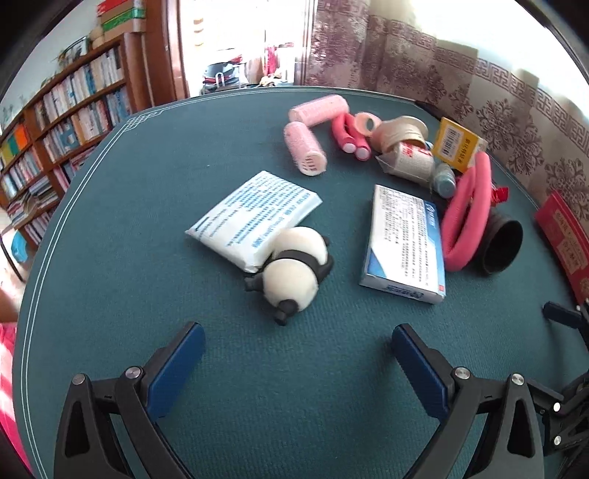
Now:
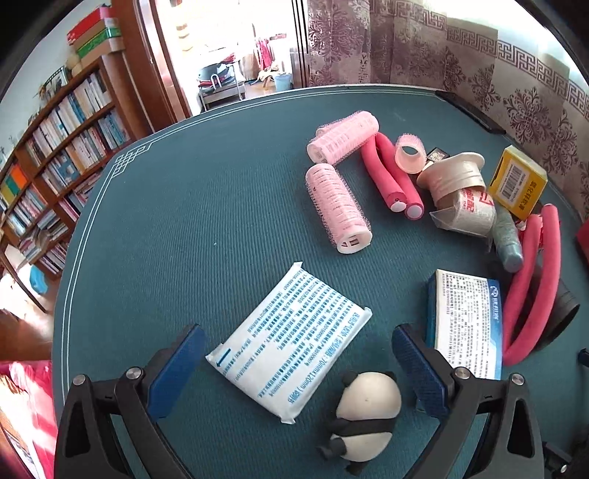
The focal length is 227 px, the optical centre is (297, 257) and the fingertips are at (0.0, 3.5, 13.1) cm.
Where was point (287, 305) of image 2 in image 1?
[256, 188]
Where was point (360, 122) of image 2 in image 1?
[331, 100]
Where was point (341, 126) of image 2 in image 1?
[316, 102]
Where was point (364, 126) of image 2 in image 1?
[334, 103]
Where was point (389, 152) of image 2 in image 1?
[352, 123]
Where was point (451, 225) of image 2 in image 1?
[394, 167]
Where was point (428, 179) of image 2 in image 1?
[379, 137]
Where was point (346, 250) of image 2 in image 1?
[307, 172]
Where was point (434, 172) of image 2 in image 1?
[382, 130]
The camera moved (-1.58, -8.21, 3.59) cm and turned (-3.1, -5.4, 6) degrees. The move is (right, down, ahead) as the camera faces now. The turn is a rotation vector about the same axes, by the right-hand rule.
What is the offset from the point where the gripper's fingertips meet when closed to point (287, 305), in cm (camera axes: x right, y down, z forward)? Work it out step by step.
In image 1: (256, 188)
Lens distortion: small
Corrected for the turn = (256, 188) rotated by (3.1, 5.4, -6) degrees = (270, 179)
Disparity in y = 179 − 305 = -126 px
Pixels from centre = 179 − 257 = -78 px
Depth = (focal length × move down − pixels from centre × move ahead) / disparity = (227 × (-8.21) − (-78) × 3.59) / (-126) = (-1863.67 − (-280.02)) / (-126) = -1583.65 / (-126) = 12.6 cm
Right of the camera = (x − centre x) × depth / focal length = (287 − 297) × 12.6 / 227 = -0.6 cm
Down from the camera = (y − centre y) × depth / focal length = (305 − 257) × 12.6 / 227 = 2.7 cm
From the fingertips = (right, down, depth) − fingertips = (-0.6, 2.7, 12.6) − (0.0, 3.5, 13.1) = (-0.6, -0.8, -0.5) cm
Would the fingertips close on that exact spot? yes
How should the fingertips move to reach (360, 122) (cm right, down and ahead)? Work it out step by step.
In image 1: (331, 100)
Lens distortion: too large to triangulate
Depth ≈ 17.5 cm
Right of the camera ≈ 5.8 cm
Down from the camera ≈ -12.3 cm
From the fingertips = (right, down, depth) − fingertips = (5.8, -12.3, 17.5) − (0.0, 3.5, 13.1) = (5.8, -15.8, 4.4) cm
Would the fingertips close on that exact spot? no
